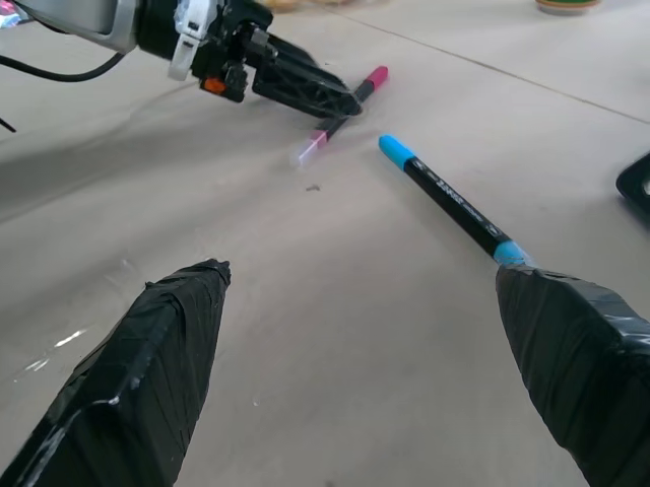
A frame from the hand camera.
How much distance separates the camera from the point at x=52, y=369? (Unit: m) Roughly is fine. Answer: 0.16
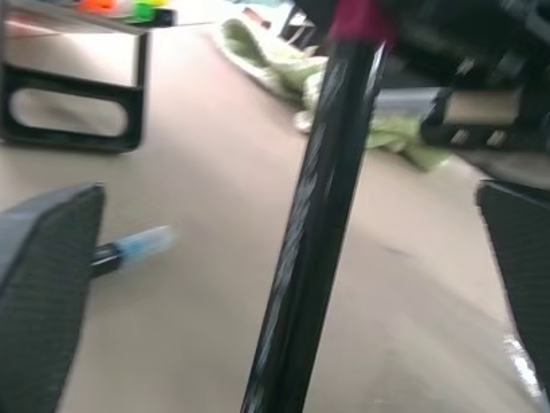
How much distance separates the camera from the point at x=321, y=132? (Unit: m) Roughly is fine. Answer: 0.11
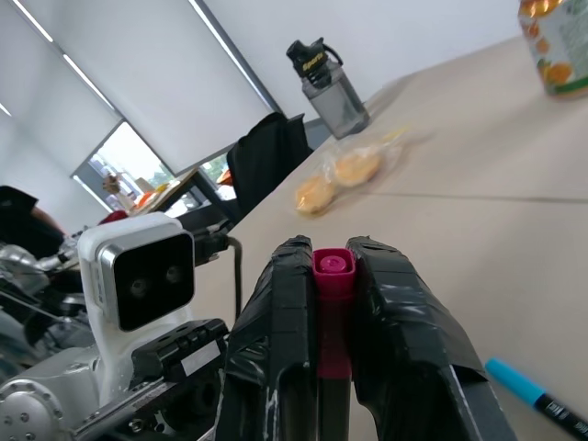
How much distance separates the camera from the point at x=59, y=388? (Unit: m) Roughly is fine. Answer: 0.20
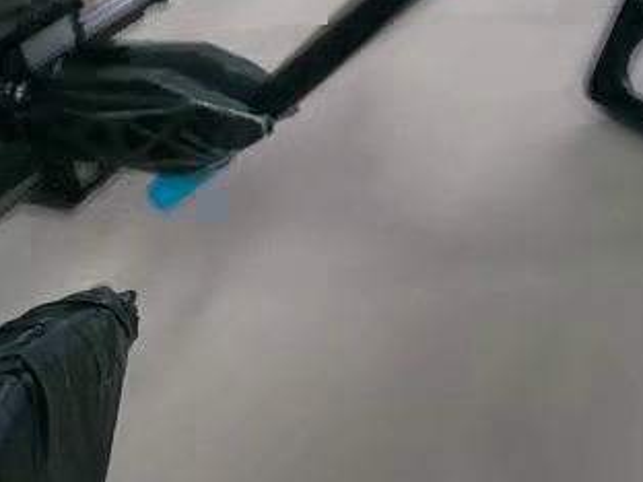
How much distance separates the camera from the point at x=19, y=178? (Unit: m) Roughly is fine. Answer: 0.22
